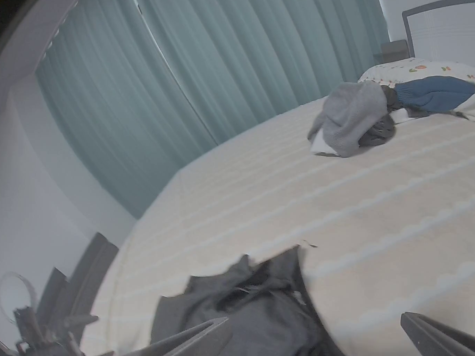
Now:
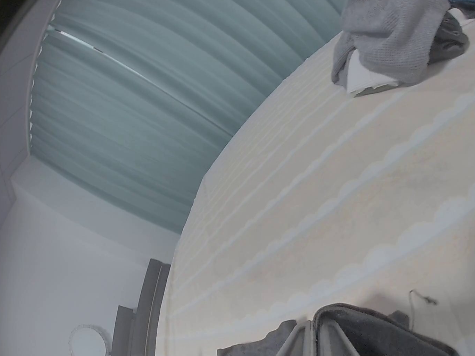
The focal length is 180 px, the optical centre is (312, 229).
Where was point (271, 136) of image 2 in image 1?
[254, 160]
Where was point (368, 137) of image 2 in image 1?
[310, 180]
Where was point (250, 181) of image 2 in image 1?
[231, 186]
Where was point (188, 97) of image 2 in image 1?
[192, 94]
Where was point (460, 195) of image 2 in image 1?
[337, 211]
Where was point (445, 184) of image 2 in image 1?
[333, 206]
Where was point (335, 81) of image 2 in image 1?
[309, 138]
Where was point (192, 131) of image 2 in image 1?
[182, 125]
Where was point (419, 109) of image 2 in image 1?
[340, 172]
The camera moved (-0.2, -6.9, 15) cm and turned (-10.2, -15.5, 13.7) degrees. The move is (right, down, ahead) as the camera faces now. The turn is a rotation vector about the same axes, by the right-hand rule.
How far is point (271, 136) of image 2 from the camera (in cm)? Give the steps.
Match in image 1: (254, 160)
Lens distortion: too large to triangulate
Depth by eye ~ 41.1 cm
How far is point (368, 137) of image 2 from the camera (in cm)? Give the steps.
Match in image 1: (310, 180)
Lens distortion: too large to triangulate
Depth by eye ~ 17.8 cm
